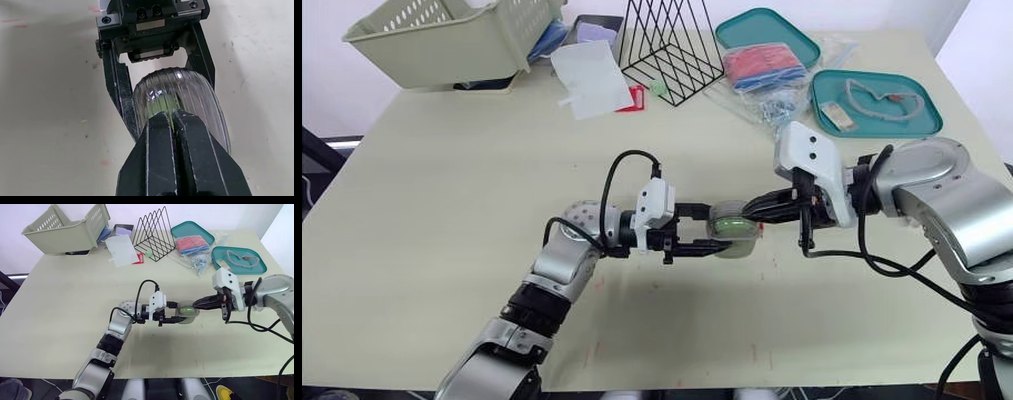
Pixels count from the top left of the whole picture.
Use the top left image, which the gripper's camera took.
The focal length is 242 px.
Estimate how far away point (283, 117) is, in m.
0.222
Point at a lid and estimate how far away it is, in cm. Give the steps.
Pixel: (187, 103)
Endpoints: (133, 93), (223, 114)
Size in the image = √((223 - 133)² + (114 - 93)²) = 92 px
Physical size ≈ 4.9 cm
Distance from the camera = focal length × physical size / size in the image = 242 × 4.9 / 92 = 12.9 cm
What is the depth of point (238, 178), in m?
0.061
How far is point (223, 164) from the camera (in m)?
0.063
